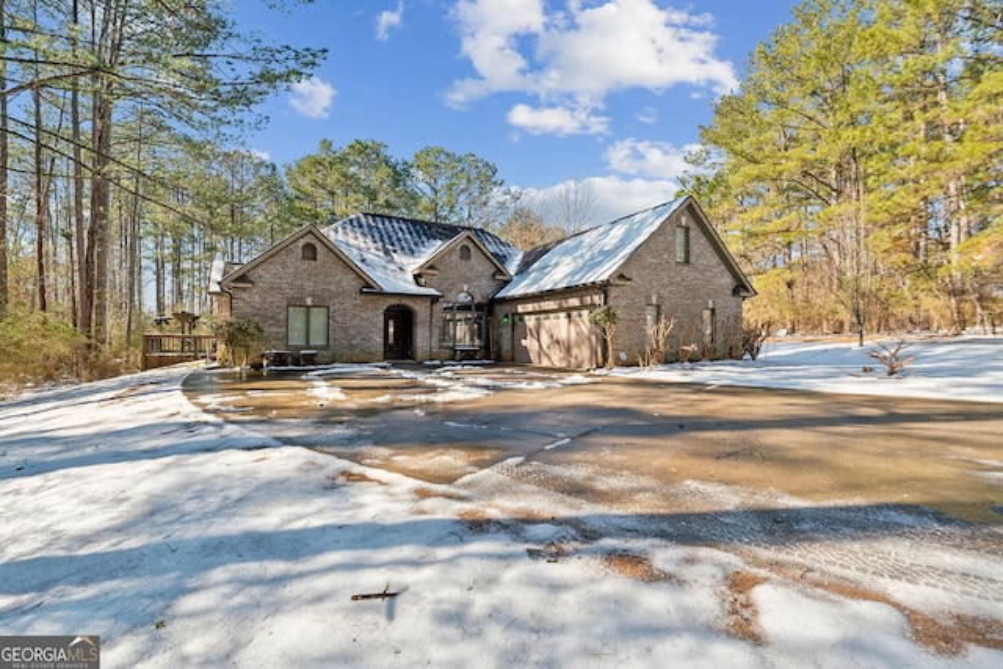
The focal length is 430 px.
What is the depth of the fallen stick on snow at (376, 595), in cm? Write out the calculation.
Endpoints: (354, 601), (399, 590)
True span: about 21.7 cm
Span in pixels = sqrt((399 - 354)^2 + (601 - 590)^2) = 46 px
Distance from the camera = focal length * true span / span in pixels = 430 * 21.7 / 46 = 202.8 cm
